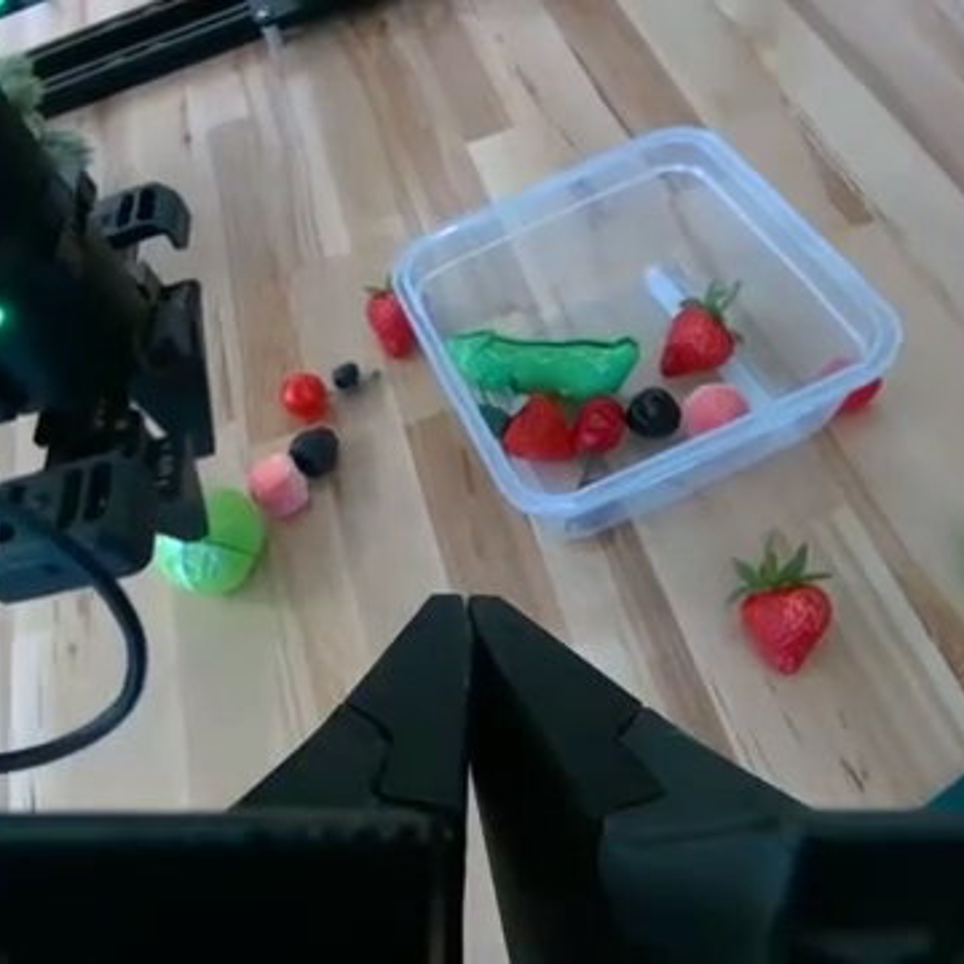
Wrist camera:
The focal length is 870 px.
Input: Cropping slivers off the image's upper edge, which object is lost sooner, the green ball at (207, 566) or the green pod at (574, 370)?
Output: the green pod
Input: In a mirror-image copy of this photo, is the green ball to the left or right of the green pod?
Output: right
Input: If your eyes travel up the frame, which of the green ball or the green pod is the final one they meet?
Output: the green pod
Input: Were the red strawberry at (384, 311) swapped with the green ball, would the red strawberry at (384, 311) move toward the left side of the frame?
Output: yes
